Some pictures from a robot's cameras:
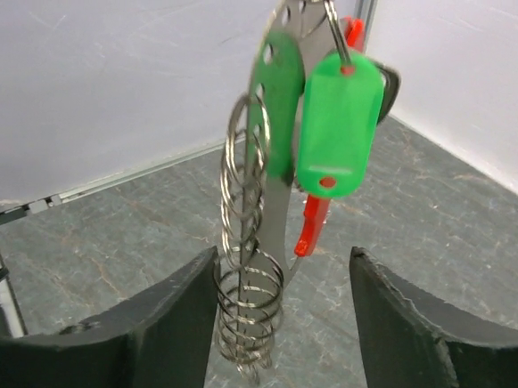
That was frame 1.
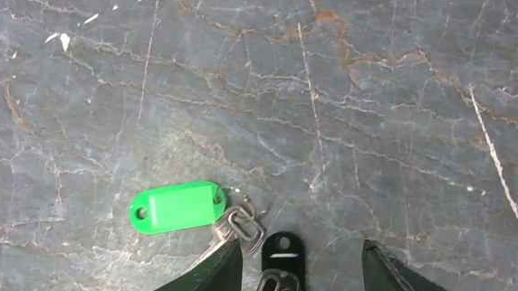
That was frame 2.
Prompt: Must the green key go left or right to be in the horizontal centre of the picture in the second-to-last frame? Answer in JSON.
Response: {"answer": "left"}

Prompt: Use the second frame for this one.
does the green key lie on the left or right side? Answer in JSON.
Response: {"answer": "left"}

